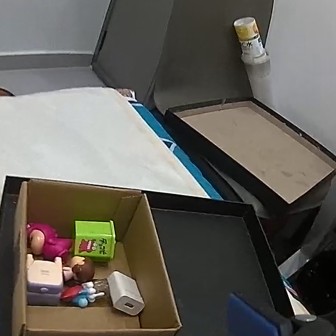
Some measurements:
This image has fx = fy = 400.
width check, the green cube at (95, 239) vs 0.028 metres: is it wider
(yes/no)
Yes.

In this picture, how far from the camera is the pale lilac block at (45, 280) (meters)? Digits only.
0.439

